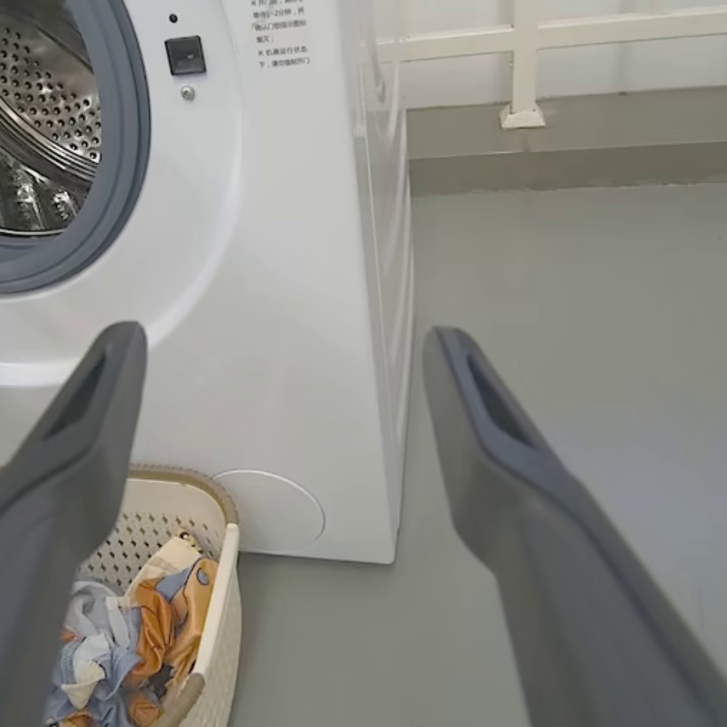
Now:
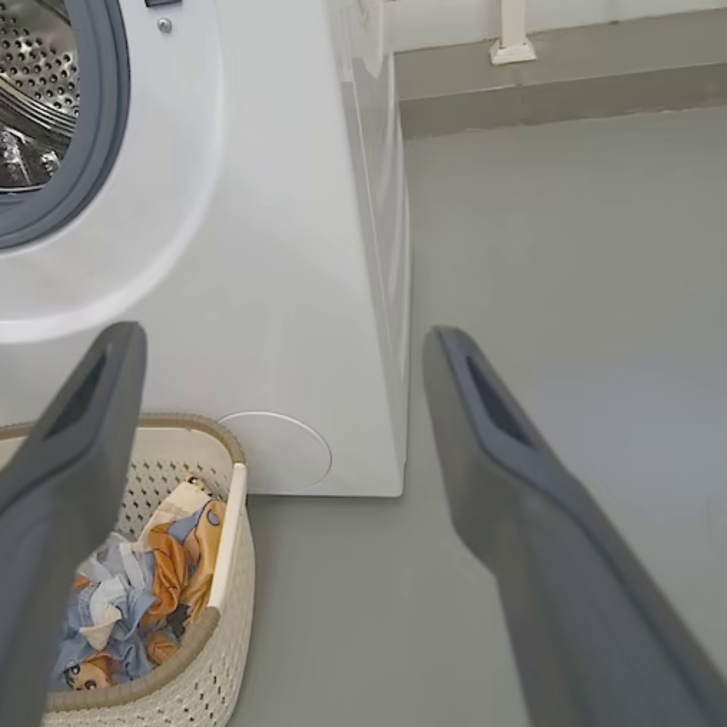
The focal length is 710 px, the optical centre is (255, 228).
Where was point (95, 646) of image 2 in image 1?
[75, 704]
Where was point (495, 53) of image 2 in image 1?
[505, 117]
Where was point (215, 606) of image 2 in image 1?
[200, 670]
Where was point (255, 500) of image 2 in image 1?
[246, 559]
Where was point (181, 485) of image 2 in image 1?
[172, 540]
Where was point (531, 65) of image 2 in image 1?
[540, 131]
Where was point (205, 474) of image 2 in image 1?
[197, 530]
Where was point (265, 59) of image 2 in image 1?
[283, 132]
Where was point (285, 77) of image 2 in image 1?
[302, 151]
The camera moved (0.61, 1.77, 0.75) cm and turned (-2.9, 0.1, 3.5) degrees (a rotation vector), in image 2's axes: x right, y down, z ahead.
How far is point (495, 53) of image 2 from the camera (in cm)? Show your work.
In image 1: (505, 117)
Lens distortion: small
Without the rotation = (505, 117) rotated by (2.9, -0.1, -3.5) degrees = (498, 65)
Disparity in y = 65 - 53 = 12 px
Pixels from centre = 65 - 228 = -163 px
Depth = (focal length × move down - pixels from centre × move ahead) / disparity = (710 × 1.77 - (-163) × 0.75) / 12 = (1256.7 - (-122.25)) / 12 = 1378.95 / 12 = 114.9 cm
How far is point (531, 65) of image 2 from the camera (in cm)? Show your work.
In image 1: (540, 131)
Lens distortion: small
Without the rotation = (540, 131) rotated by (2.9, -0.1, -3.5) degrees = (533, 77)
Disparity in y = 77 - 65 = 12 px
Pixels from centre = 77 - 228 = -151 px
Depth = (focal length × move down - pixels from centre × move ahead) / disparity = (710 × 1.77 - (-151) × 0.75) / 12 = (1256.7 - (-113.25)) / 12 = 1369.95 / 12 = 114.2 cm
